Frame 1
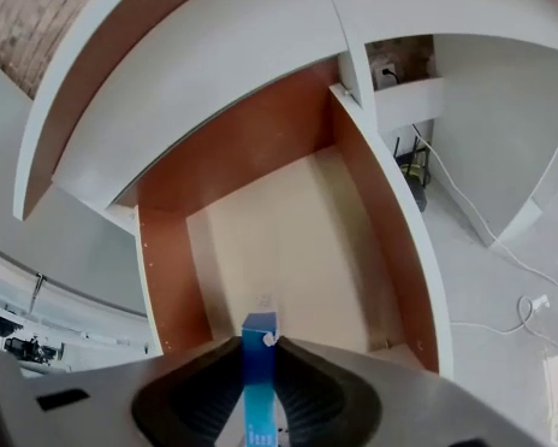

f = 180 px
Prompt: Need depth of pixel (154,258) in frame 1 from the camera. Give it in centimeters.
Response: 20.5 centimetres

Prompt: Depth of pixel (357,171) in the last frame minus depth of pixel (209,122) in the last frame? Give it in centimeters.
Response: 3.7 centimetres

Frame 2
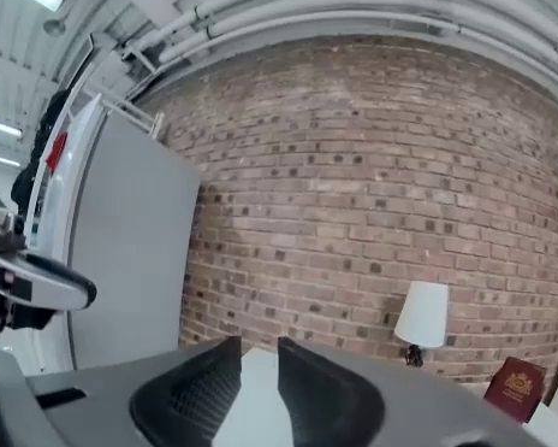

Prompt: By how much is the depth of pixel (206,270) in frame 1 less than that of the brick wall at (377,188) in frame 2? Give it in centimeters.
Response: 39.9 centimetres

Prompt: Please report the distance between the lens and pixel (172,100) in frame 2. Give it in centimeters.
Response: 121.6 centimetres

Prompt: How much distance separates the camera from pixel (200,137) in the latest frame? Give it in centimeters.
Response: 99.1 centimetres

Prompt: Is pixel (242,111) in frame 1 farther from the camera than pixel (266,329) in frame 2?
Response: no

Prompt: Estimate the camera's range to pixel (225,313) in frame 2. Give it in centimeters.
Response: 72.3 centimetres

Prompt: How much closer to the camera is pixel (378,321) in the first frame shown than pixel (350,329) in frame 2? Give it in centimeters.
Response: 39.6 centimetres

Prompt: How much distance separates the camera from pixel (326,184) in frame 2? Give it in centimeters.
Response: 72.2 centimetres

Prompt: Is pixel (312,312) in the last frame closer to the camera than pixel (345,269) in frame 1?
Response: no

